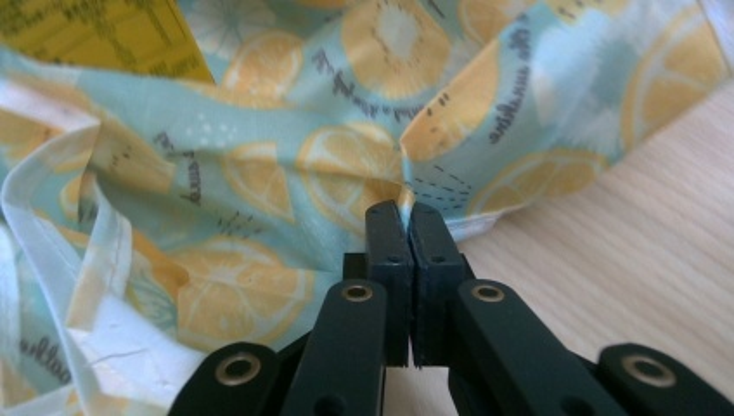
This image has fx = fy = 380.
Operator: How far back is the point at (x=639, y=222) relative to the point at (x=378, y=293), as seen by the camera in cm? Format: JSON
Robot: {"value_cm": 7.2}
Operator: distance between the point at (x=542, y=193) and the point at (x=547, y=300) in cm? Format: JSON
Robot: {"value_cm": 3.8}
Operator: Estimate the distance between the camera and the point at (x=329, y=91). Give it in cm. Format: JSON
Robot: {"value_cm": 15.5}
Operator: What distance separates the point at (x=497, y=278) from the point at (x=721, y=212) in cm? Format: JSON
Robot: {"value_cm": 9.5}
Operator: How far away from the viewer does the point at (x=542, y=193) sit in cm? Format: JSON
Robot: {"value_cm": 13.5}
